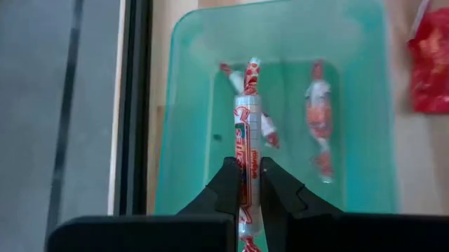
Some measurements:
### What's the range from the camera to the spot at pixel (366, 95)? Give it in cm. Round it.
The spot at pixel (366, 95) lies at roughly 17 cm from the camera.

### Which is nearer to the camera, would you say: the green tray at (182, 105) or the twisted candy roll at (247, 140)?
Of the green tray at (182, 105) and the twisted candy roll at (247, 140), nearest the camera position is the twisted candy roll.

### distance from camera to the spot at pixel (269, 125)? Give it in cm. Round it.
The camera is separated from the spot at pixel (269, 125) by 18 cm.

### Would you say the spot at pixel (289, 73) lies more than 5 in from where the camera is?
yes

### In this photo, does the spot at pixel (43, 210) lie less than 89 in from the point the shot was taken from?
yes

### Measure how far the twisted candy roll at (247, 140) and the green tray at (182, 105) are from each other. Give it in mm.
The vector from the twisted candy roll at (247, 140) to the green tray at (182, 105) has a length of 77 mm.

